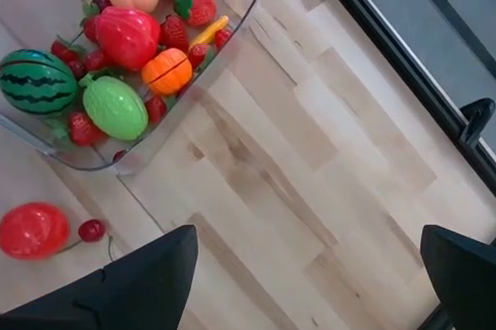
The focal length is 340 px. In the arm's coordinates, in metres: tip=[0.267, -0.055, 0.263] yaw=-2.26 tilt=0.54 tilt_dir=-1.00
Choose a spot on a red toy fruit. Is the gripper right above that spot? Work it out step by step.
Red toy fruit: at (34, 231)
Where the gripper would land: (253, 236)
Error right in the image ≈ -0.199 m
Error up in the image ≈ 0.003 m
Image right, in the arm's axes = (cos(yaw), sin(yaw)) = (cos(-2.26), sin(-2.26)) = (-0.636, -0.772)
Image up, in the arm's axes = (-sin(yaw), cos(yaw)) = (0.772, -0.636)
Move = error right × image right + error up × image up = -0.199 × (-0.636, -0.772) + 0.003 × (0.772, -0.636) = (0.129, 0.152) m
New position = tip + move = (0.267, -0.055) + (0.129, 0.152) = (0.396, 0.097) m
Length of the move = √(0.129² + 0.152²) = 0.199 m
Lined up (within 0.02 m)? 0.199 ≥ 0.02, so no
